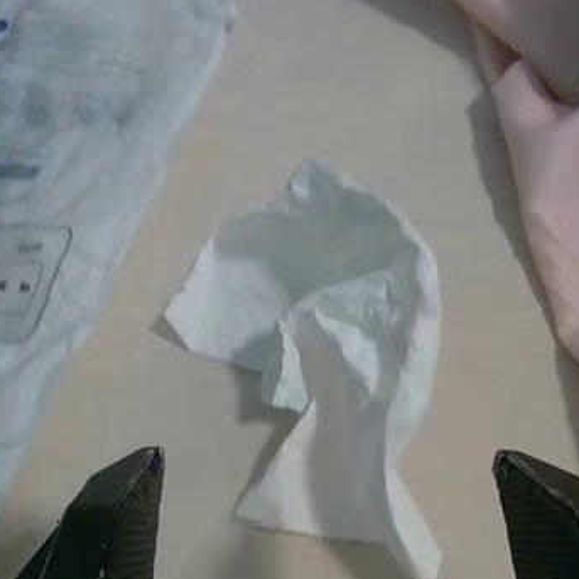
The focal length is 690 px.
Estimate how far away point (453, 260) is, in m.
0.257
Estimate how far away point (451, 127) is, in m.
0.295
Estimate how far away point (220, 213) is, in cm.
26.7
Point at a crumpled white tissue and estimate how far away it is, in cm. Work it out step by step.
Location: (323, 380)
Edge pixels: (301, 166), (303, 534)
Apparent size = sqrt((303 - 301)**2 + (534 - 166)**2) = 368 px
Physical size ~ 11.4 cm
Depth = focal length * physical size / apparent size = 690 * 11.4 / 368 = 21.4 cm
